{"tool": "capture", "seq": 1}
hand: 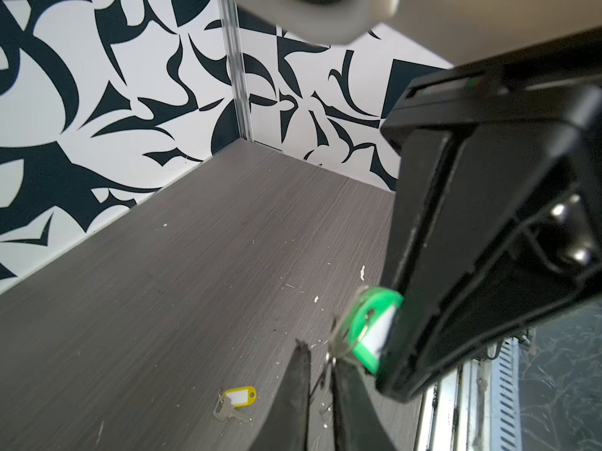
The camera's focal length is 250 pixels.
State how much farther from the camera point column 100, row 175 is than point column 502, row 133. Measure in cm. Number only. 53.6
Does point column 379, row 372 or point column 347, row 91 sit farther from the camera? point column 347, row 91
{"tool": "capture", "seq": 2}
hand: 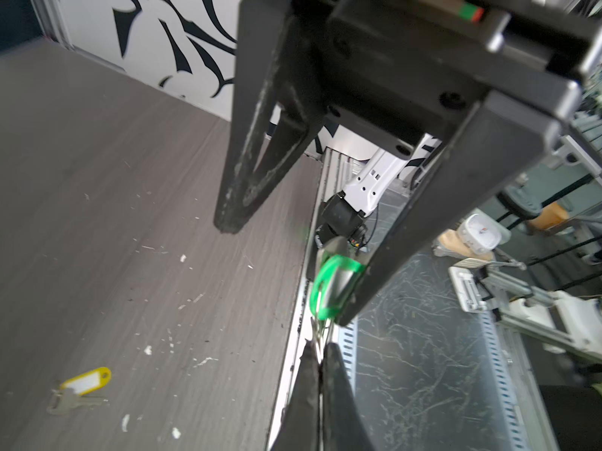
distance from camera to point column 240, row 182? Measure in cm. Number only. 9.6
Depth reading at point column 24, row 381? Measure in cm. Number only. 33.0
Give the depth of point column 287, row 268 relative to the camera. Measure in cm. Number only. 50.9
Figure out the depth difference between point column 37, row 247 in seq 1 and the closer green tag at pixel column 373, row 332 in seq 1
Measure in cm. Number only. 47.0
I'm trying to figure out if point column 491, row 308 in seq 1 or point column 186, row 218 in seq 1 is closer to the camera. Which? point column 491, row 308 in seq 1
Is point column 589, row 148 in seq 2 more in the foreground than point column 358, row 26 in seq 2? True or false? False.
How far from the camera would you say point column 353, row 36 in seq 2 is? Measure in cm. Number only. 7.6
